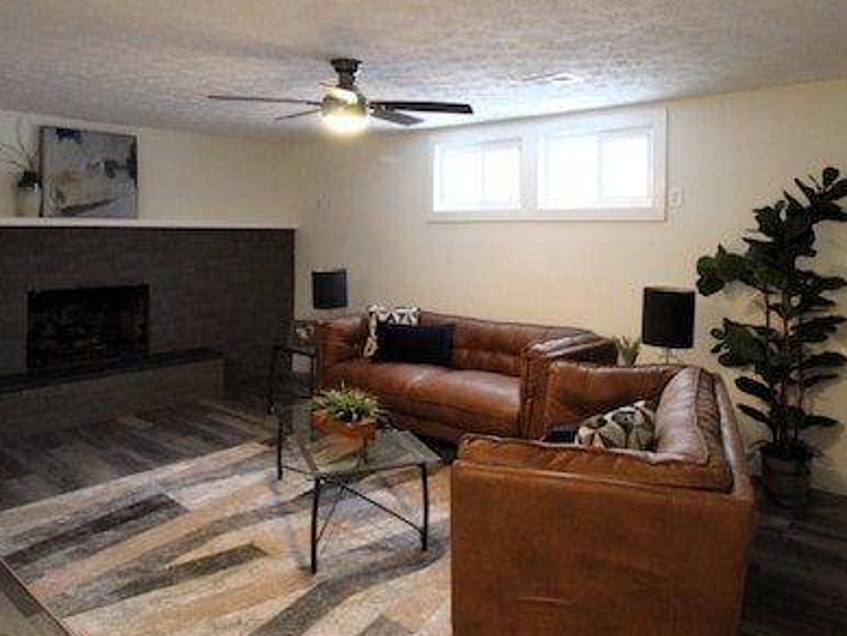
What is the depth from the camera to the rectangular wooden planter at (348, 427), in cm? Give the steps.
Opposite edges: (311, 419), (378, 428)
Physical size parallel to the image plane ≈ 34.1 cm
Apparent size = √((378 - 311)² + (428 - 419)²) = 68 px
Focal length ≈ 620 px
Depth = focal length · physical size / apparent size = 620 · 34.1 / 68 = 310.9 cm
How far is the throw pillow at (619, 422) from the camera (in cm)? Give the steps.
Opposite edges: (576, 431), (655, 435)
Physical size parallel to the image plane ≈ 29.5 cm
Apparent size = √((655 - 576)² + (435 - 431)²) = 79 px
Depth = focal length · physical size / apparent size = 620 · 29.5 / 79 = 231.5 cm
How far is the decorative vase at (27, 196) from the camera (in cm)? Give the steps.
Opposite edges: (28, 168), (28, 217)
Physical size parallel to the image plane ≈ 38.8 cm
Apparent size = 217 - 168 = 49 px
Depth = focal length · physical size / apparent size = 620 · 38.8 / 49 = 490.9 cm
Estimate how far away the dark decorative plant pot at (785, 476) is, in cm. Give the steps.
Opposite edges: (785, 457), (785, 508)
Physical size parallel to the image plane ≈ 28.6 cm
Apparent size = 508 - 457 = 51 px
Depth = focal length · physical size / apparent size = 620 · 28.6 / 51 = 347.7 cm
